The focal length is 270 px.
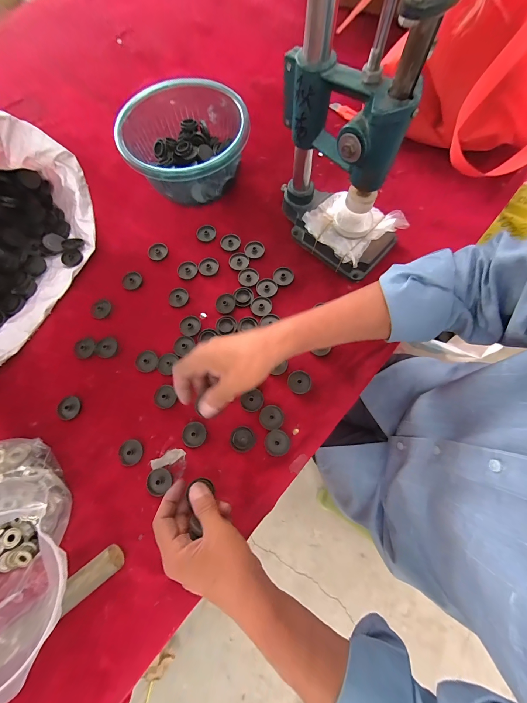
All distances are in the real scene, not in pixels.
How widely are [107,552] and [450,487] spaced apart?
395 millimetres

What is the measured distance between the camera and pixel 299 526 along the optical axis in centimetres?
95.0

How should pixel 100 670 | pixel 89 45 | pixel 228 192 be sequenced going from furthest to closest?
pixel 89 45
pixel 228 192
pixel 100 670

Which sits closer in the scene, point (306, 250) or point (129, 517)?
point (129, 517)

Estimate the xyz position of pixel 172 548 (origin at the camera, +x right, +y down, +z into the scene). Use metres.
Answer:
(-0.091, 0.196, 0.267)

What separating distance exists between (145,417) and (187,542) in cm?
17.3

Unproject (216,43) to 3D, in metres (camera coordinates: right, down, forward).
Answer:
(-0.112, -0.726, 0.630)

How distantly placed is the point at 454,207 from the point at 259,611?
0.642 m

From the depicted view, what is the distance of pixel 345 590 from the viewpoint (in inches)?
35.58

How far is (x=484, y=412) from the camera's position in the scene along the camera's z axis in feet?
0.939

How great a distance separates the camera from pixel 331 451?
480 millimetres

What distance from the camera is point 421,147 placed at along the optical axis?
1.625 feet

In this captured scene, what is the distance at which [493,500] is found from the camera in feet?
0.770

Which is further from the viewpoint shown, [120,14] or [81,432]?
[120,14]

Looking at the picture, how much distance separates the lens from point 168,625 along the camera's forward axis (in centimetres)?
31.4

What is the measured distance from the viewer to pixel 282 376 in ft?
1.266

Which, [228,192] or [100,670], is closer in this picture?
[100,670]

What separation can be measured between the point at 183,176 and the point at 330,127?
34.9cm

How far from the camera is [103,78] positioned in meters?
0.605

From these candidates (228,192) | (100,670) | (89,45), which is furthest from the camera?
(89,45)

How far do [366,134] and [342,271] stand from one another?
7.14 inches

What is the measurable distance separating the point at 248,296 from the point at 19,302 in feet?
1.216

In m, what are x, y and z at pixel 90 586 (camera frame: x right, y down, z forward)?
(-0.198, 0.270, 0.306)
